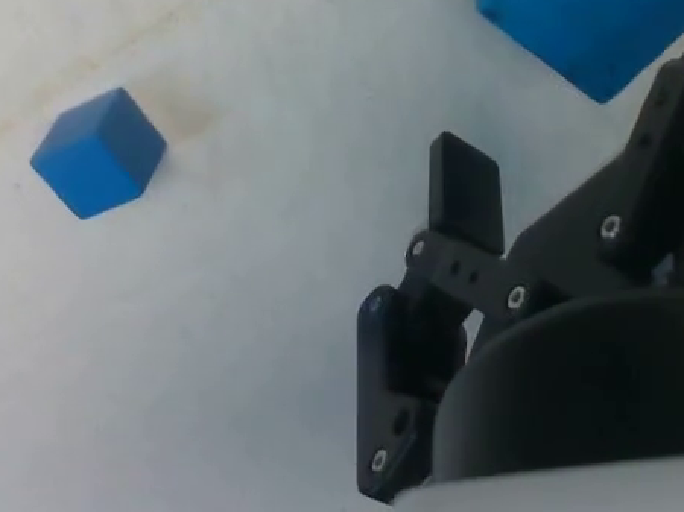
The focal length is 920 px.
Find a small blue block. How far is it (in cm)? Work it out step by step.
Position in the image: (99, 155)
Endpoints: (55, 190), (146, 119)
Size in pixels = √((146 - 55)² + (190 - 119)²) = 115 px
True size ≈ 3.9 cm
Distance from the camera = focal length × true size / size in pixels = 920 × 3.9 / 115 = 31.2 cm
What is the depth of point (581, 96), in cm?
33.0
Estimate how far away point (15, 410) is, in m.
0.43
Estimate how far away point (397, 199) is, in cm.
35.7
